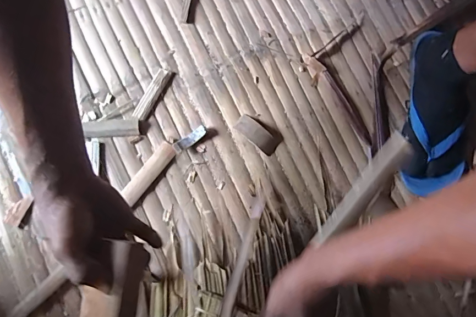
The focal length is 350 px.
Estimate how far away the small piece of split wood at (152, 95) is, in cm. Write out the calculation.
Opposite edges: (168, 69), (138, 120)
Actual size ≈ 9.4 cm
Size in pixels = √((168 − 138)² + (120 − 69)²) = 59 px
Distance from the camera = focal length × actual size / size in pixels = 350 × 9.4 / 59 = 55.8 cm
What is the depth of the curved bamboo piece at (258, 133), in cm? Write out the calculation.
Opposite edges: (239, 118), (277, 147)
Actual size ≈ 7.5 cm
Size in pixels = √((277 − 239)² + (147 − 118)²) = 48 px
Distance from the camera = focal length × actual size / size in pixels = 350 × 7.5 / 48 = 54.7 cm
